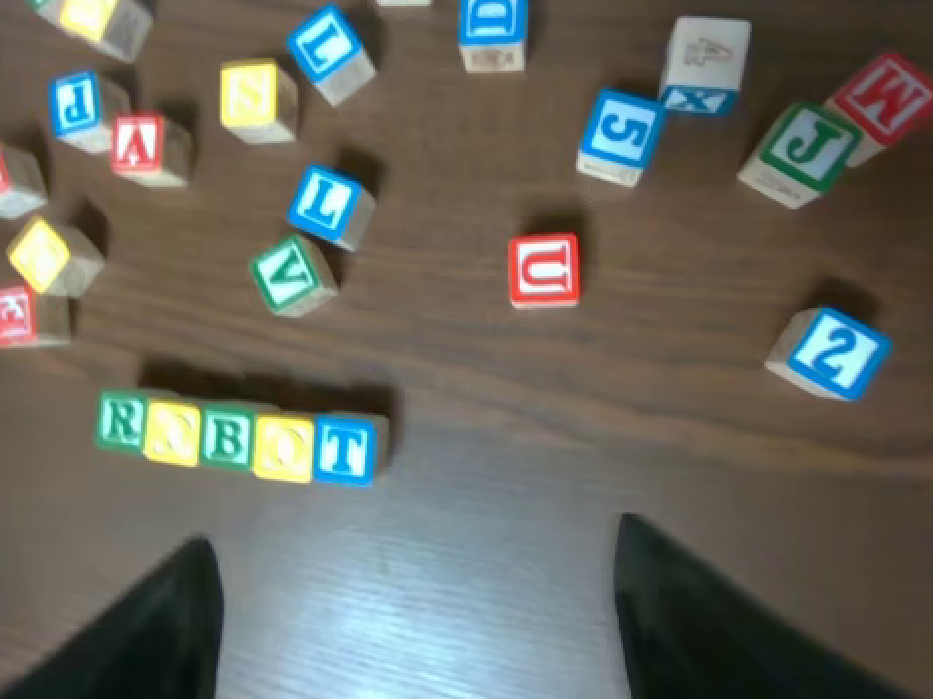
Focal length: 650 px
[request] left or right for the yellow-topped cube at (x=282, y=433)
[reply] left
[request] Depth reading at the yellow-topped cube at (x=282, y=433)? No need to be exact.
[reply] 312 millimetres
[request] Determine the left-right offset of the blue block at (x=628, y=118) from the fingertips. No need to be exact.
[reply] right: 99 millimetres
[request] Verify: TCP axis passes within 20 millimetres of the blue-framed cube at (x=332, y=207). (Y/N)
[reply] N
[request] Report the blue block at (x=628, y=118)'s offset above or below the gripper's aim line in the end effector's frame. No need to be exact.
[reply] up: 45 millimetres
[request] if the hand moves 120 millimetres straight ahead, does it still fall short of the blue block at (x=628, y=118)
(Y/N)
[reply] Y
